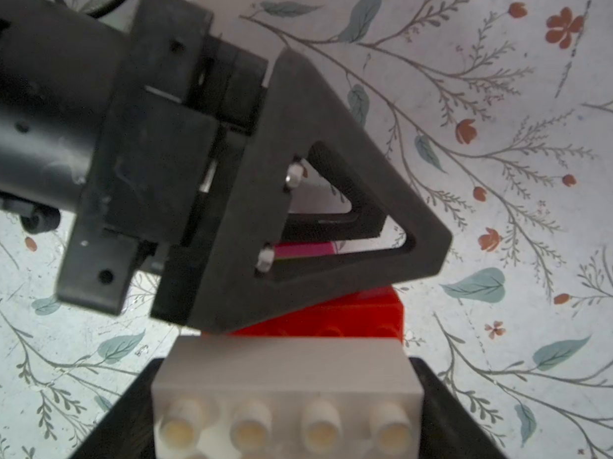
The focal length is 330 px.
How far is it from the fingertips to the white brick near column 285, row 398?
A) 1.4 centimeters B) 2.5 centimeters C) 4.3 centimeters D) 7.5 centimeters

B

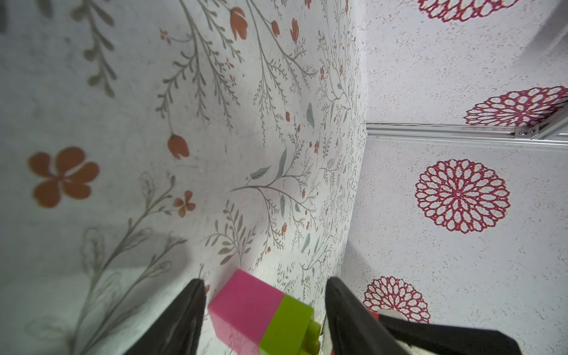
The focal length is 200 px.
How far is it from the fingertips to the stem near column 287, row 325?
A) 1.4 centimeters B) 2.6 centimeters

B

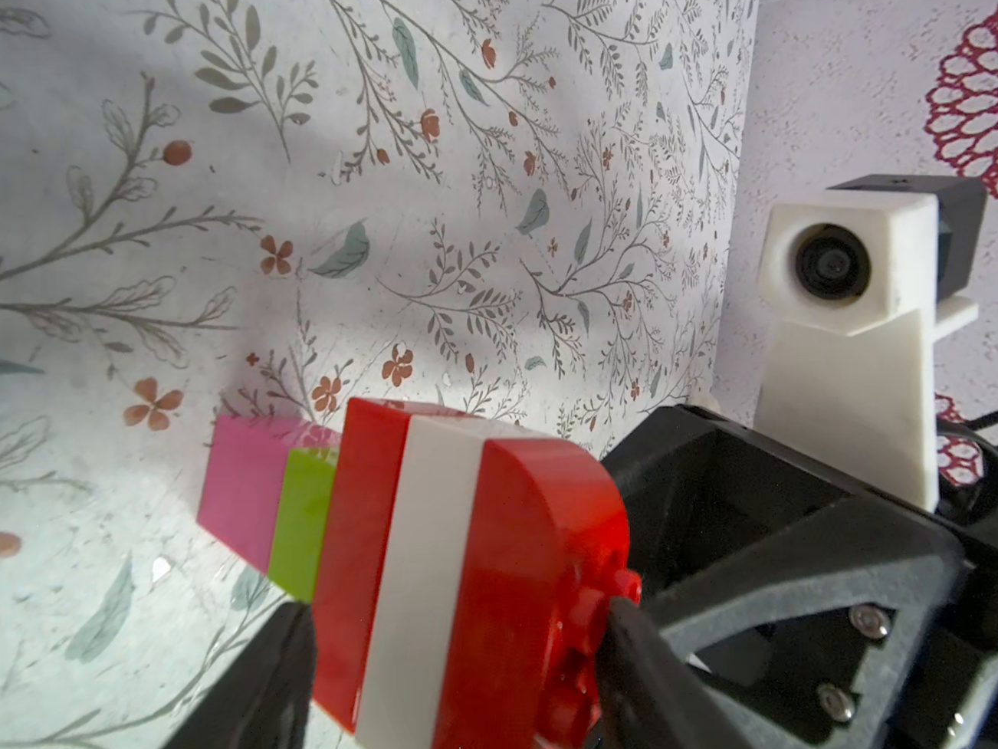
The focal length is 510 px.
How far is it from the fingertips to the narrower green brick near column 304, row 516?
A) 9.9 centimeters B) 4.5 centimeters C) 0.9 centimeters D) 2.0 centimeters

B

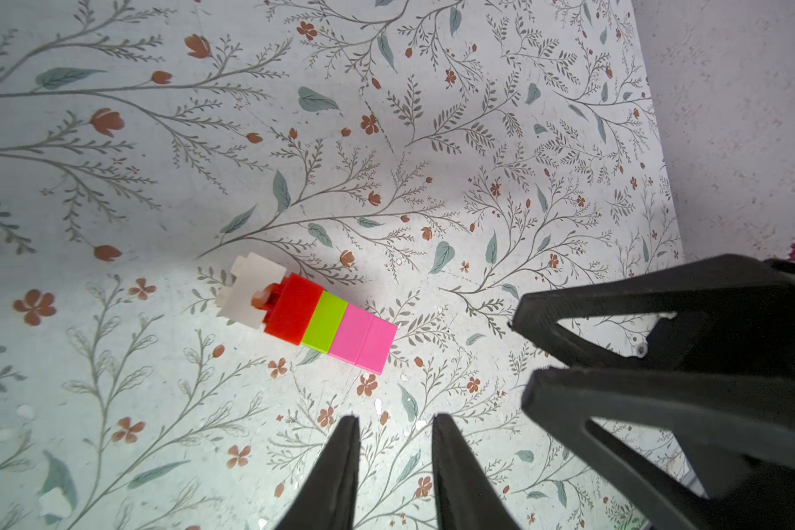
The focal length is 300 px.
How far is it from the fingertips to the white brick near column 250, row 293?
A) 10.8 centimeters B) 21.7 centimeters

A

